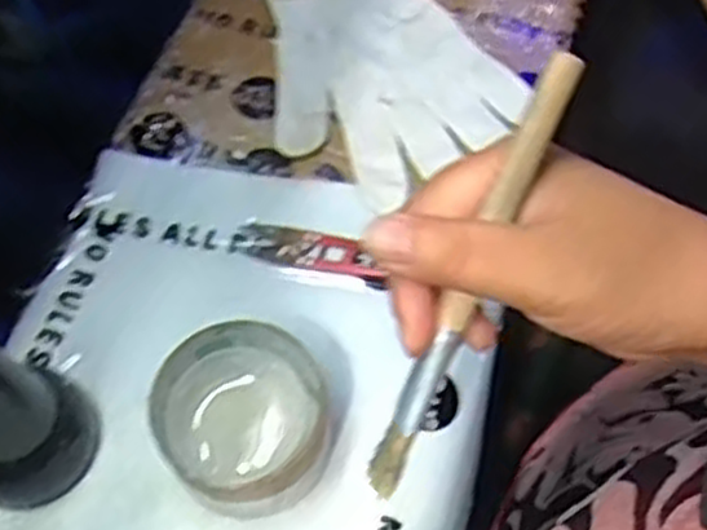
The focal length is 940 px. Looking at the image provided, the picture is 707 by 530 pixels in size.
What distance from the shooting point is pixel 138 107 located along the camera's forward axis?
1.909 feet

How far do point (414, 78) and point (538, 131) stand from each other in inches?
12.14

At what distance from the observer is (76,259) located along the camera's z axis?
538mm

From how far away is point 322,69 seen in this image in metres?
0.592

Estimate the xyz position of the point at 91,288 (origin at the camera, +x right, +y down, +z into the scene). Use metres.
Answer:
(-0.145, 0.013, 0.529)

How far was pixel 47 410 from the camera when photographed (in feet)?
1.472

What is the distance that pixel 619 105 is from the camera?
2.546 ft

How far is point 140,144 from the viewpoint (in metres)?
0.570

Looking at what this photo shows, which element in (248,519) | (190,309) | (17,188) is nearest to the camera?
(248,519)

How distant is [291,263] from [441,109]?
137 mm

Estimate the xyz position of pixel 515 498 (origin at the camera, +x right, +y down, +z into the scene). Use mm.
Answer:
(102, 148, 593)

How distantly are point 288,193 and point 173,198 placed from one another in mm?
67

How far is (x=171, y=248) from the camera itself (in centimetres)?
54.2

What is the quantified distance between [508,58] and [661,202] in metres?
0.310

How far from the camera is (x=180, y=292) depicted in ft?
1.739

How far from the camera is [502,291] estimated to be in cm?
28.1

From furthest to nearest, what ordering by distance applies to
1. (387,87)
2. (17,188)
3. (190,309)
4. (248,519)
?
(17,188) > (387,87) > (190,309) > (248,519)

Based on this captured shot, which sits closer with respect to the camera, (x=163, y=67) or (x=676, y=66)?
(x=163, y=67)

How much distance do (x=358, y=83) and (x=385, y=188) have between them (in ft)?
0.252

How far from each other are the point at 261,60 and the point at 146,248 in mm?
147

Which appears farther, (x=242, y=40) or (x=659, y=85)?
(x=659, y=85)

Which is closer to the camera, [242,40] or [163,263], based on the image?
[163,263]

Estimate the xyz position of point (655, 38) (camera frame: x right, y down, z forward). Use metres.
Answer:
(0.244, -0.183, 0.751)
